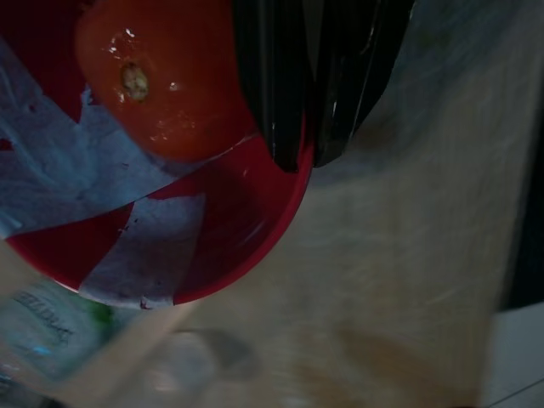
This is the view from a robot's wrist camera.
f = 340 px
- distance from camera to the spot at pixel (512, 45) (cm): 11.3
- distance from camera to the spot at pixel (143, 184) (cm): 14.8
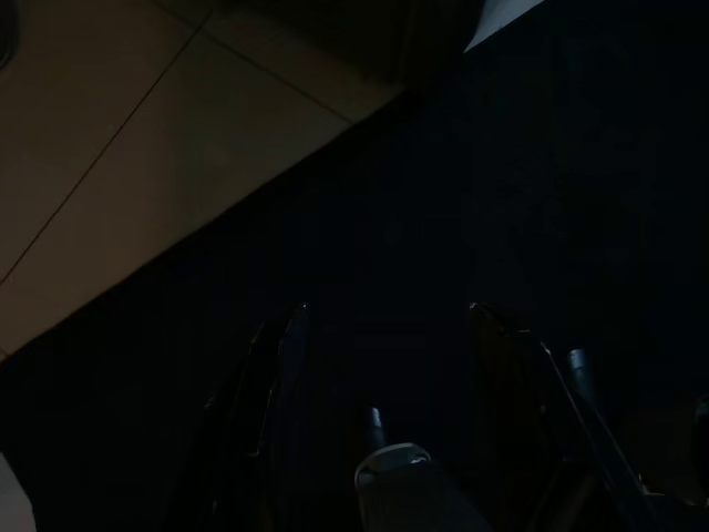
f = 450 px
- distance from camera to the spot at pixel (20, 344) (cm): 64.8
- distance from camera to the spot at pixel (195, 90) (cm): 73.9
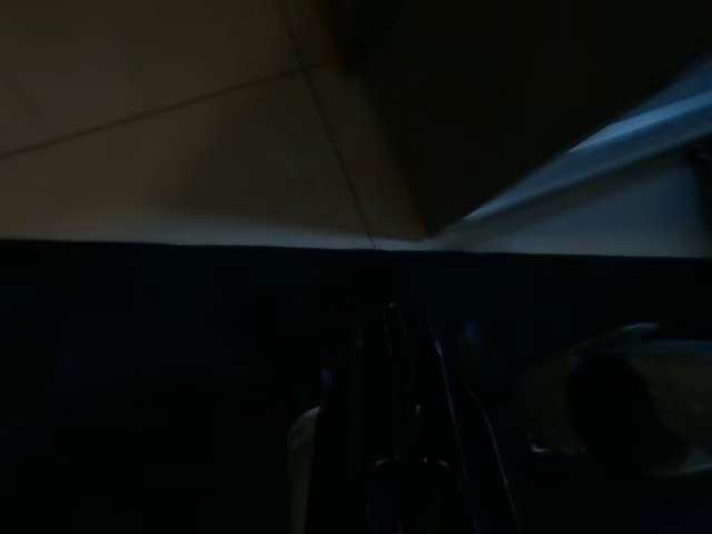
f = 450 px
- distance from camera to the spot at pixel (686, 445) (cm): 28.5
- distance from camera to the spot at pixel (685, 465) (cm): 29.8
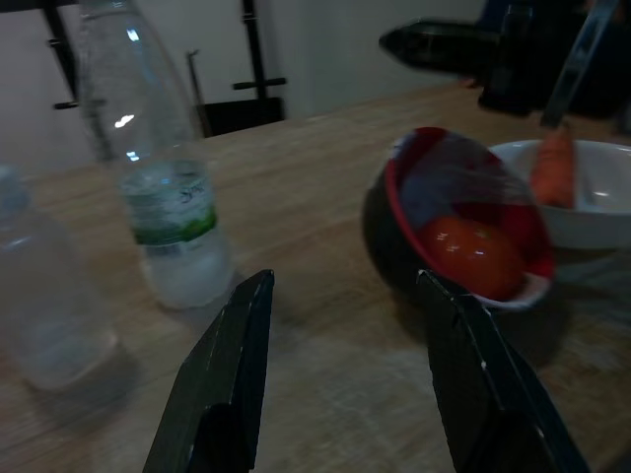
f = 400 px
- distance from camera to the spot at pixel (105, 64) (cm): 20.7
- distance from camera to the spot at pixel (96, 228) (cm): 40.4
